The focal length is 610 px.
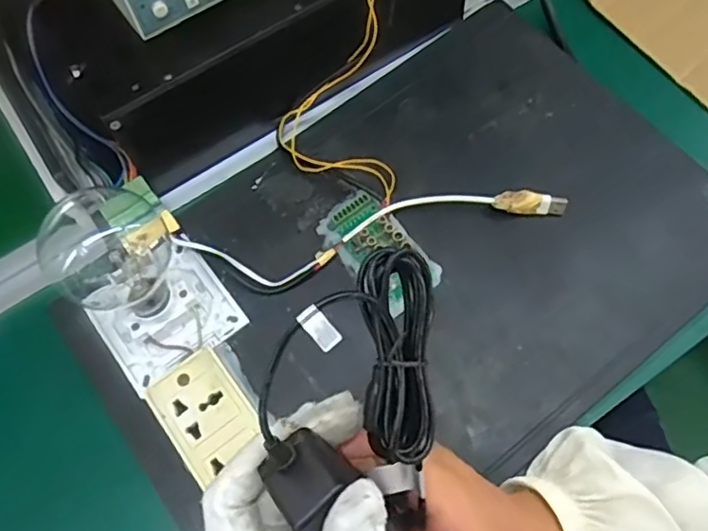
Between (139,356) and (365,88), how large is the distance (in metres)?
0.27

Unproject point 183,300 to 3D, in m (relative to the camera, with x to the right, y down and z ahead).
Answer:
(-0.116, 0.024, 0.415)

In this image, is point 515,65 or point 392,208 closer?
point 392,208

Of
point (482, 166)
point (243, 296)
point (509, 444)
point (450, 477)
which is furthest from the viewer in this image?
point (482, 166)

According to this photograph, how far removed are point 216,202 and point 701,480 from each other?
0.38 meters

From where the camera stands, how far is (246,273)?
43.9 centimetres

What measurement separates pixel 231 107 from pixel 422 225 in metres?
0.22

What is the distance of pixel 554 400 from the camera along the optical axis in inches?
15.49

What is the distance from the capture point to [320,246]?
0.45 metres

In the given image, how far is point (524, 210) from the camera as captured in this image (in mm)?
441

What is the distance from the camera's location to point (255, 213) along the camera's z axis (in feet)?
1.52

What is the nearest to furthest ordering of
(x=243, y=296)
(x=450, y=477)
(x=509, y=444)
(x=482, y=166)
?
(x=450, y=477) < (x=509, y=444) < (x=243, y=296) < (x=482, y=166)

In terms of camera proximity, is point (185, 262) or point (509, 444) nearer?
point (509, 444)

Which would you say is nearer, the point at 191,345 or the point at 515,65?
the point at 191,345

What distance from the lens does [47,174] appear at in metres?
0.43

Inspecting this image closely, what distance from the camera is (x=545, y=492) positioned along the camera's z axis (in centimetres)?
33.8

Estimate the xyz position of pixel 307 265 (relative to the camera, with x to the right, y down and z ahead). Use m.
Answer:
(-0.034, 0.000, 0.440)

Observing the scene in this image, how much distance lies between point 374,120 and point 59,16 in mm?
243

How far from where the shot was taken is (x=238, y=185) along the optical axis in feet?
1.55

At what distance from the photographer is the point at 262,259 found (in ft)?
1.46

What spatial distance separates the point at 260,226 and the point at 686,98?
0.35m

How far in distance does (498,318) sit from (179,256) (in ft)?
0.76

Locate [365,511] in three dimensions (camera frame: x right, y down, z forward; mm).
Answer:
(4, 91, 225)
